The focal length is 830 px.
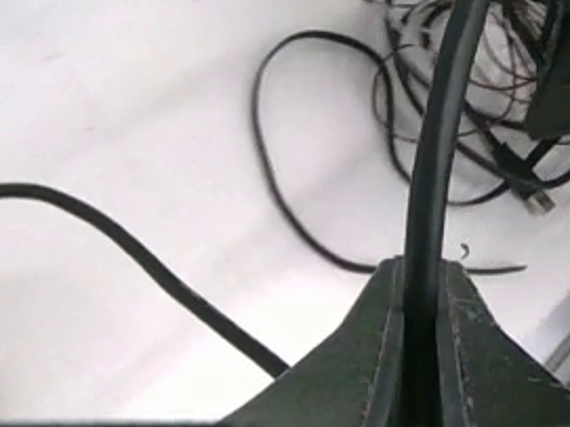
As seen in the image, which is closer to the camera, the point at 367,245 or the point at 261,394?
the point at 261,394

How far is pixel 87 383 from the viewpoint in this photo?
1.236ft

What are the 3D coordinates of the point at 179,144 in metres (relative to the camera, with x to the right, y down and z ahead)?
(-0.051, -0.035, 0.430)

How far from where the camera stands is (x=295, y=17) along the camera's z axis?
1.563 feet

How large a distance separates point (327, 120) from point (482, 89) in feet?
0.335

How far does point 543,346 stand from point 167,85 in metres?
0.242

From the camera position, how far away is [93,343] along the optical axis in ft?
1.260

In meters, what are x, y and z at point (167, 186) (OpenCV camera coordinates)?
(-0.056, -0.014, 0.419)

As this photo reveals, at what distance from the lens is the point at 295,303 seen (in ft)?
1.346

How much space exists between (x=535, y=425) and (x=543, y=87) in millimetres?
331

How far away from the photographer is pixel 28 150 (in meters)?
0.412

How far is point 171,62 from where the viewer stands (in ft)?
1.467

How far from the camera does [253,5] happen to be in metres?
0.473

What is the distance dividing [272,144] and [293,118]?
0.79 inches

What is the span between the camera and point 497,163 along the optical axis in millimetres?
467

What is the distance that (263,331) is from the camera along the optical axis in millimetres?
402

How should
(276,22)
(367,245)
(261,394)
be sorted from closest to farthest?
(261,394) < (367,245) < (276,22)

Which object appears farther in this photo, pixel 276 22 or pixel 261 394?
pixel 276 22

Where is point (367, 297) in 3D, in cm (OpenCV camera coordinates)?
(1.2, 1.2, 12.2)

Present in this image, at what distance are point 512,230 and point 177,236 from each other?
183 millimetres

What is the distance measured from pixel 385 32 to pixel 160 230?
182mm

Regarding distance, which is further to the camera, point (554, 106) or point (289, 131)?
point (289, 131)

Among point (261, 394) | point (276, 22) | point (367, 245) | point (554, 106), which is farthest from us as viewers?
point (276, 22)
